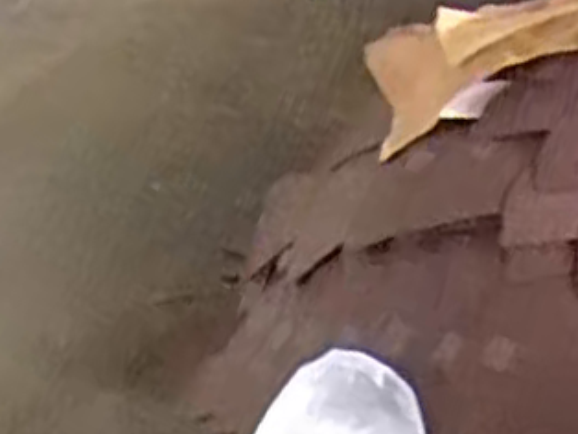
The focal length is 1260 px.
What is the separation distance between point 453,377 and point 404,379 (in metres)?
0.04

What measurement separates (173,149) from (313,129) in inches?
7.48

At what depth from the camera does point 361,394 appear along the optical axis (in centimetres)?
83.2

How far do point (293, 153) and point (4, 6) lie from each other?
1.454 feet

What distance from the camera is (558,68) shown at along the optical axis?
96.6 centimetres

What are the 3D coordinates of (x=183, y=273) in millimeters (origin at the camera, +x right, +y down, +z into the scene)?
(-98, 52, 1170)

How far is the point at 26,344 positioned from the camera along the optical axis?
1.15 m

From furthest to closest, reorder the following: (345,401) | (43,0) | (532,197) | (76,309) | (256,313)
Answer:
(43,0)
(76,309)
(256,313)
(532,197)
(345,401)

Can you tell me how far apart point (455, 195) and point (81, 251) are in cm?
38.7

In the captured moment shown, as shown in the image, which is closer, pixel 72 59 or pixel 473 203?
pixel 473 203

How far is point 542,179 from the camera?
92.3 cm

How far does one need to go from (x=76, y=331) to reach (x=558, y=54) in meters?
0.48

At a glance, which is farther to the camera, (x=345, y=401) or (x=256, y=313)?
(x=256, y=313)

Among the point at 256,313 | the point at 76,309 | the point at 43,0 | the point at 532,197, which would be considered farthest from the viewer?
the point at 43,0

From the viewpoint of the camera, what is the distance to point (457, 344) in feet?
2.80

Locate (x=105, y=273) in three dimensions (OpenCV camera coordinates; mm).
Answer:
(-171, 52, 1184)

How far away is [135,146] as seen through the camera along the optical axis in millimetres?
1554

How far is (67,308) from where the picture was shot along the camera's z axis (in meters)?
1.14

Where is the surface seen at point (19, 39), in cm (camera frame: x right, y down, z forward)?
(-33.9, -22.4, 159.3)

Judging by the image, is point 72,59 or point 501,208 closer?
point 501,208

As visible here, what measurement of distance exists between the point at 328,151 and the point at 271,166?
0.08 meters

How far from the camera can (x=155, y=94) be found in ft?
4.94

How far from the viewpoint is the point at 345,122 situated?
1.39m
